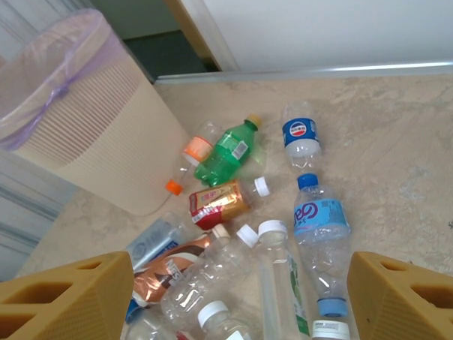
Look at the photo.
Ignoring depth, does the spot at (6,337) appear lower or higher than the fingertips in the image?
The spot at (6,337) is lower in the image.

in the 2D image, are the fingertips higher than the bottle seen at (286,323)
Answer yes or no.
Yes.

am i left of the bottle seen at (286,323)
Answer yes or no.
yes

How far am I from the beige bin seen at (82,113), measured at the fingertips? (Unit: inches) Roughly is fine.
I estimate 16 inches.

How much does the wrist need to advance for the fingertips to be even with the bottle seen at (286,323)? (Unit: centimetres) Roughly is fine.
About 14 centimetres.

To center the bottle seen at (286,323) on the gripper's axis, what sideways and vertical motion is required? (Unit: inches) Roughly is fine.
Move 2 inches right and 9 inches down.

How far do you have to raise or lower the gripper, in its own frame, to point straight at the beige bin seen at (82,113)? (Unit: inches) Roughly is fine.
Shift 2 inches down.

